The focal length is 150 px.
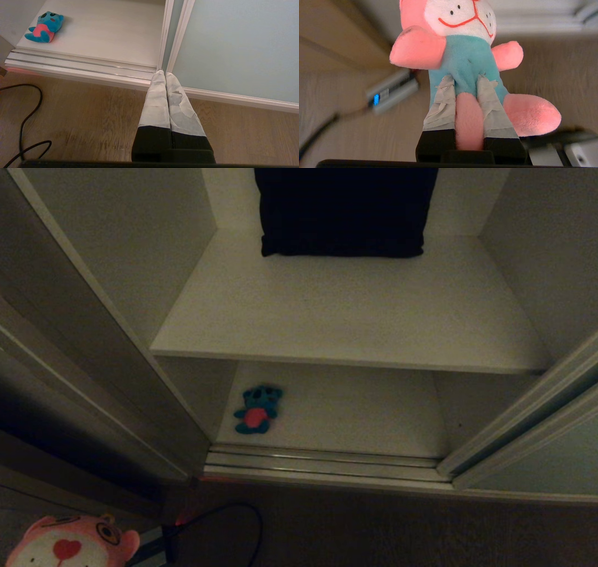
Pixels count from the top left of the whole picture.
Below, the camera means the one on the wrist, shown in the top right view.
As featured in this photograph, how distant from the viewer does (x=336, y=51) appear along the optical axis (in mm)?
456

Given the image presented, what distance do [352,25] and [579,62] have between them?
3.231 ft

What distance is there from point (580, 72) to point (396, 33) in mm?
896

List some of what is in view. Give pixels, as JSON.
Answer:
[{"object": "pink plush toy", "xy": [467, 60]}]

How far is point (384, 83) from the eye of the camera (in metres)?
0.646

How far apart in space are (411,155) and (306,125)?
47.8 centimetres

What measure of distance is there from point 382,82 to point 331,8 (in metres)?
0.430

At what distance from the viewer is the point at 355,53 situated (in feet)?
1.584

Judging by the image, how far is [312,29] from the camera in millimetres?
336

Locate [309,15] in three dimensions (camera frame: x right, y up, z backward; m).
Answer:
(-0.270, 0.137, -0.292)

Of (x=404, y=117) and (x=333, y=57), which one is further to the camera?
(x=404, y=117)

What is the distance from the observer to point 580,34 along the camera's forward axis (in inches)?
29.96

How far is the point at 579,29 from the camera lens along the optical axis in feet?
2.359

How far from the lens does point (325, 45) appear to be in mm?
414

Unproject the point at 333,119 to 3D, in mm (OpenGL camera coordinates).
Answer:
(-512, -149, -669)

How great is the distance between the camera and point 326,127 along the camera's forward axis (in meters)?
0.664

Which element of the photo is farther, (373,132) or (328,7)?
(373,132)
